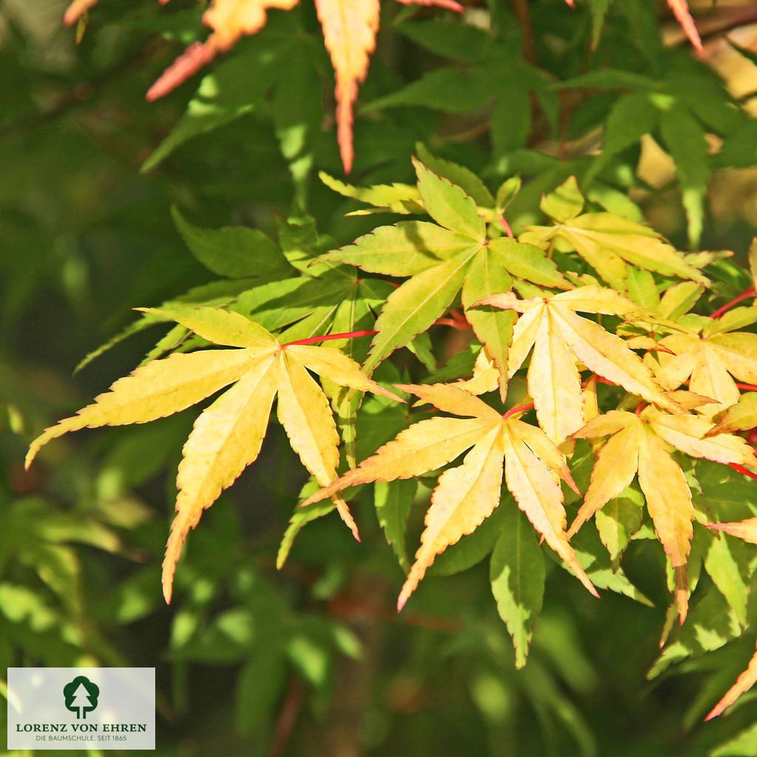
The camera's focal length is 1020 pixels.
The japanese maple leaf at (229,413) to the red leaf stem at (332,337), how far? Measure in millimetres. 26 millimetres
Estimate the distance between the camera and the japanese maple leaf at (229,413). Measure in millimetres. 192 millimetres
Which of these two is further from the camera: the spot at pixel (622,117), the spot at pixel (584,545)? the spot at pixel (622,117)
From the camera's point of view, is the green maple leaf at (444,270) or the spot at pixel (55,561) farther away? the spot at pixel (55,561)
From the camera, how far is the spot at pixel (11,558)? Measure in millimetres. 281 millimetres
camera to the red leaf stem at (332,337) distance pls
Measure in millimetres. 203 millimetres
